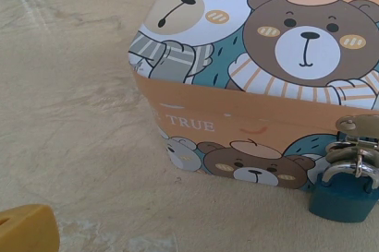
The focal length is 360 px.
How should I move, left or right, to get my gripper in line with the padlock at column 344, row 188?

right

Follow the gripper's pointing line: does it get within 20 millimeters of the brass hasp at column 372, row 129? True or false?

false

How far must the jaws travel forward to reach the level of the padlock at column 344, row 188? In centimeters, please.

approx. 4.4 centimeters

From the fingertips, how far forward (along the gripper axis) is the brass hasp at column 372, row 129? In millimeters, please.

approx. 32 millimeters

